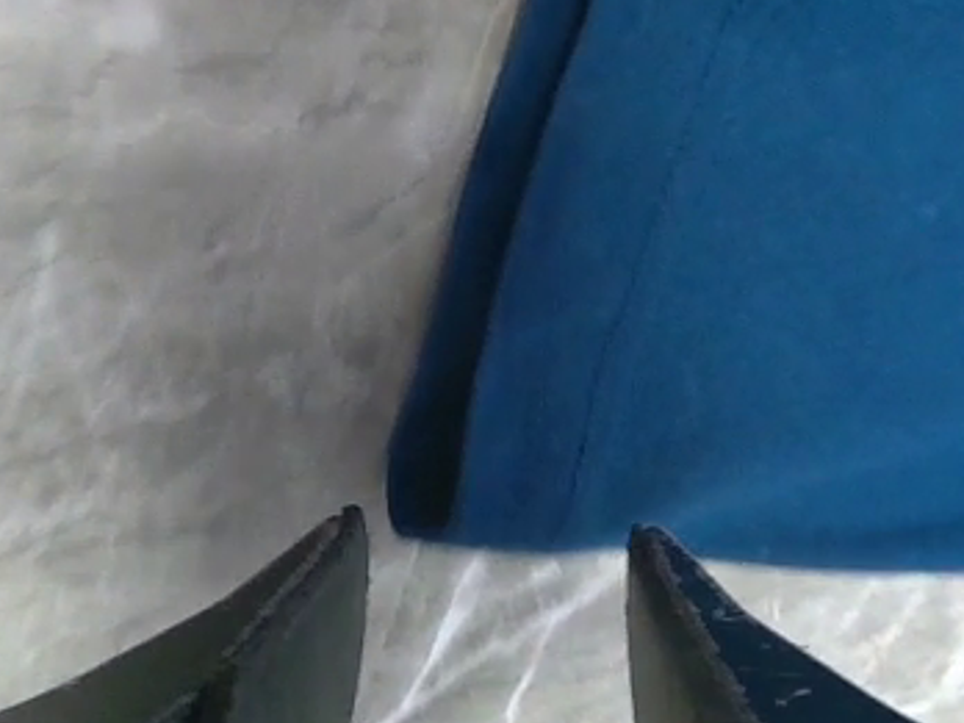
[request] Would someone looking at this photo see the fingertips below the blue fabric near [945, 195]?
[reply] yes
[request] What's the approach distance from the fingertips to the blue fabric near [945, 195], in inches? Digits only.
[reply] 2.2
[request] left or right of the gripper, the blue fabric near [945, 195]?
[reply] right
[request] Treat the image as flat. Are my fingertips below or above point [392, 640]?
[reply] above
